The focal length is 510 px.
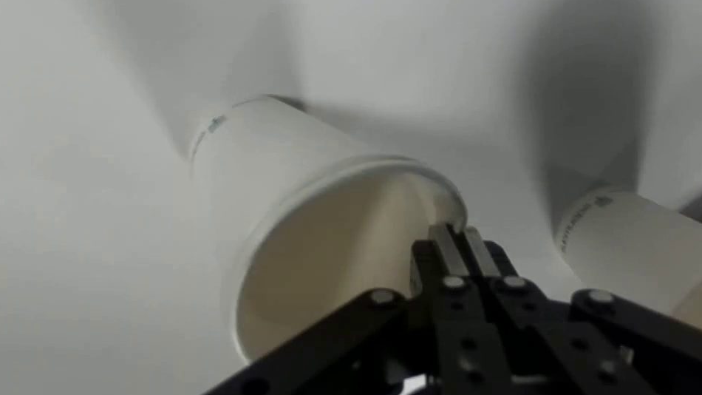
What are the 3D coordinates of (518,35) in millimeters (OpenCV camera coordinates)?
(76, -73, 229)

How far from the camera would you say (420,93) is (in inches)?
9.03

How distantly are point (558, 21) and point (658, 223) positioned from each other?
111mm

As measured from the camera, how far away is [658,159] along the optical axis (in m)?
0.290

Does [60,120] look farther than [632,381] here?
Yes

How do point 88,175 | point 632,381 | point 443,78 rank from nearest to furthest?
point 632,381, point 88,175, point 443,78

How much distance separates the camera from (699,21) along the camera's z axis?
0.251m

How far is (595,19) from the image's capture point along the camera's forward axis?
0.772ft

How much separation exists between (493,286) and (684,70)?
214mm

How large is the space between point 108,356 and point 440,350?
0.706 feet

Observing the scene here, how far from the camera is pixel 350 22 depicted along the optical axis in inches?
8.11

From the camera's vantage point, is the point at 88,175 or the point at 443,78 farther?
the point at 443,78

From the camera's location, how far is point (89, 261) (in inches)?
8.85

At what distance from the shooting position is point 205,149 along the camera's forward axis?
0.202 m

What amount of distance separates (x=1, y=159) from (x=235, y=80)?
0.308 ft

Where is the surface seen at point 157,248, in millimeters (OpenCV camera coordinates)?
(-88, 23, 231)

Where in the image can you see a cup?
(303, 206)

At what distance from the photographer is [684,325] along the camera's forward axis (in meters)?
0.109
